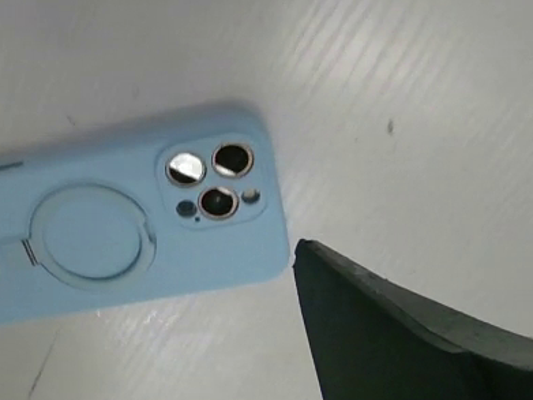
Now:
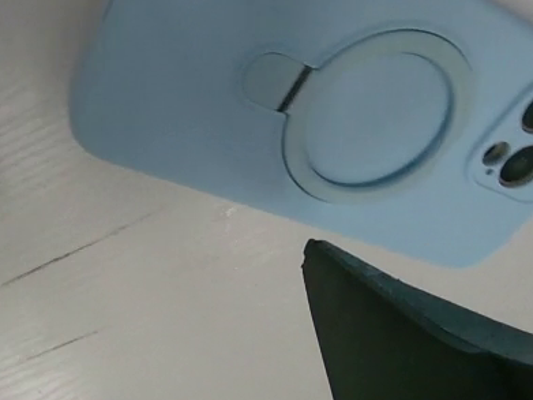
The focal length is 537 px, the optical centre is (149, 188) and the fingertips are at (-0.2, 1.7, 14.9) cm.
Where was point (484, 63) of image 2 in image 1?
[114, 176]
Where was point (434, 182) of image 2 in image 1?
[172, 244]
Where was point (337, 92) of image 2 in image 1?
[56, 237]
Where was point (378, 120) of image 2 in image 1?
[95, 235]
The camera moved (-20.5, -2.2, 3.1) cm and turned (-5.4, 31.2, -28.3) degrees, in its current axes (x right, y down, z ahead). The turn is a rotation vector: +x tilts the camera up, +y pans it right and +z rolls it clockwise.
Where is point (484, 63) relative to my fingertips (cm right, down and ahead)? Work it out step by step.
Match in image 1: (114, 176)
Lens distortion: small
With the camera's turn undone = (114, 176) rotated by (5.4, -31.2, 28.3) degrees = (-185, 17)
Parallax in x = -185 - 484 = -669 px
Pixels from centre = -185 - 149 = -334 px
Depth = (focal length × move right - pixels from centre × move ahead) / parallax = (537 × (-20.5) - (-334) × 3.1) / (-669) = (-11008.5 - (-1035.4)) / (-669) = -9973.1 / (-669) = 14.9 cm
Right of the camera = (x - centre x) × depth / focal length = (484 - 149) × 14.9 / 537 = 9.3 cm
Down from the camera = (y - centre y) × depth / focal length = (63 - 188) × 14.9 / 537 = -3.5 cm
From the fingertips = (right, down, depth) - fingertips = (9.3, -3.5, 14.9) - (-0.2, 1.7, 14.9) = (9.5, -5.2, 0.0) cm
Would closing now pinch that exact spot? no
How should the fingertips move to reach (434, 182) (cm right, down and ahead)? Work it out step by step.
Match in image 1: (172, 244)
Lens distortion: small
With the camera's turn undone = (172, 244) rotated by (5.4, -31.2, 28.3) degrees = (-154, 124)
Parallax in x = -154 - 434 = -588 px
Pixels from centre = -154 - 149 = -303 px
Depth = (focal length × move right - pixels from centre × move ahead) / parallax = (537 × (-20.5) - (-303) × 3.1) / (-588) = (-11008.5 - (-939.3)) / (-588) = -10069.2 / (-588) = 17.1 cm
Right of the camera = (x - centre x) × depth / focal length = (434 - 149) × 17.1 / 537 = 9.1 cm
Down from the camera = (y - centre y) × depth / focal length = (182 - 188) × 17.1 / 537 = -0.2 cm
From the fingertips = (right, down, depth) - fingertips = (9.1, -0.2, 17.1) - (-0.2, 1.7, 14.9) = (9.3, -1.9, 2.2) cm
Would closing now pinch that exact spot? no
